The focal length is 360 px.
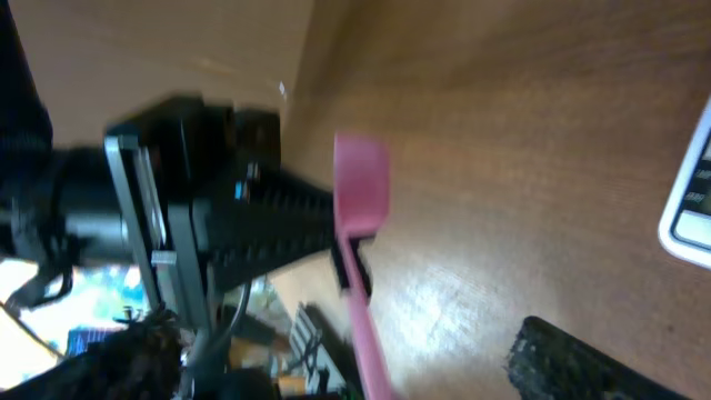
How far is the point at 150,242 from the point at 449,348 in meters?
0.247

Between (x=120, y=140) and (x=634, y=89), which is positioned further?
(x=634, y=89)

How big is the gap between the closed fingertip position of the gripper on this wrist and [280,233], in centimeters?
7.1

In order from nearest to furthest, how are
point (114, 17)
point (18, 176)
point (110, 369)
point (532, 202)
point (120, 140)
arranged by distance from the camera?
point (110, 369)
point (120, 140)
point (18, 176)
point (532, 202)
point (114, 17)

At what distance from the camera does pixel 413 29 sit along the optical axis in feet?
1.392

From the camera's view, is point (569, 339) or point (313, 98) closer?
point (569, 339)

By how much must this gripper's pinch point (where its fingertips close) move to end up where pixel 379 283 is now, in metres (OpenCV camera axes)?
(0.030, 0.060, 0.309)

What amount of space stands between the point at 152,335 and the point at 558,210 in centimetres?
23.9

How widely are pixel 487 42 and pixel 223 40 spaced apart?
0.609 metres

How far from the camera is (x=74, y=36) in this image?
2.133ft

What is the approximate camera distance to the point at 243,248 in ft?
0.507

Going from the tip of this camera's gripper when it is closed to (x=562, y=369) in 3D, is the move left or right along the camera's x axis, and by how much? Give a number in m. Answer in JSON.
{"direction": "right", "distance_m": 0.044}

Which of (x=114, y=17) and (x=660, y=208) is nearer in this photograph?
(x=660, y=208)

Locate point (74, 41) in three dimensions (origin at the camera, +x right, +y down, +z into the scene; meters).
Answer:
(-0.507, -0.288, 0.652)

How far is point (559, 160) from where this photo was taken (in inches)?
9.46

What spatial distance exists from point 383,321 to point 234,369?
0.154 metres

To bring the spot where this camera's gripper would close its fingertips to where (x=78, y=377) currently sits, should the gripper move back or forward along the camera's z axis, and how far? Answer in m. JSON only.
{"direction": "back", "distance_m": 0.035}

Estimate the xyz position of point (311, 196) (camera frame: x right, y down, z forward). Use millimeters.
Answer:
(-20, -2, 176)

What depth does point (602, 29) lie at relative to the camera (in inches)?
9.02

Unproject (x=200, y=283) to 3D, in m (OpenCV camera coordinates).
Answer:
(-0.065, 0.036, 0.154)

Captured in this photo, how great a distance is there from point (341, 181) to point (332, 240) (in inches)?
1.14

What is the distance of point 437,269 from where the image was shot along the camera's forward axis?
326 mm

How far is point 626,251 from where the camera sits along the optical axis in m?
0.198

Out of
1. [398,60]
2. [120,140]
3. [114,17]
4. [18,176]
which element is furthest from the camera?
[114,17]

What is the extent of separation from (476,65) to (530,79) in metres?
0.065

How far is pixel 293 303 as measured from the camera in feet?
2.033

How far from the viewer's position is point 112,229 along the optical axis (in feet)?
0.485
